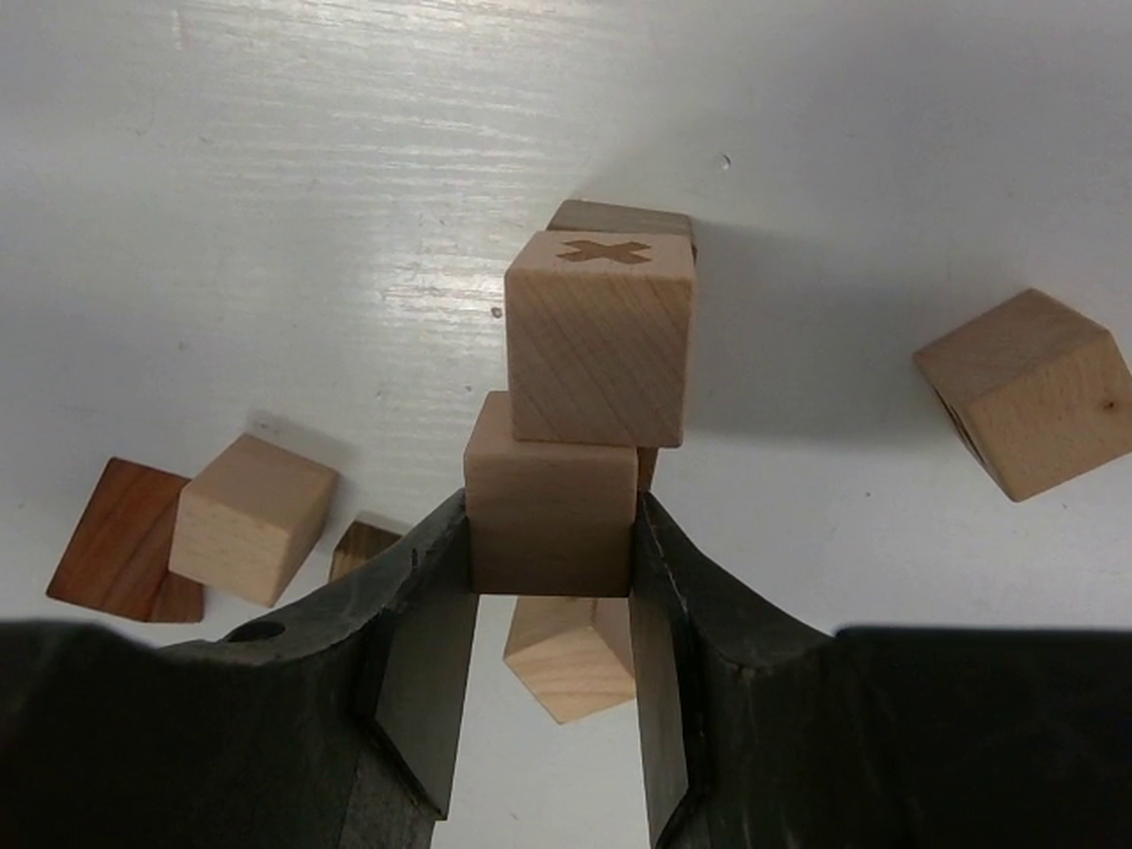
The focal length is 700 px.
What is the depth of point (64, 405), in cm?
20.0
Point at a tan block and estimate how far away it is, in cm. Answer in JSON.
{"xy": [253, 512], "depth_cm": 17.6}
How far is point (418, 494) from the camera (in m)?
0.202
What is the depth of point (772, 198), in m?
0.155
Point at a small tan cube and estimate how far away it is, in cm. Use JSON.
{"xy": [568, 650], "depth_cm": 18.4}
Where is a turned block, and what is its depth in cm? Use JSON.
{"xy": [1032, 381], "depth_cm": 13.8}
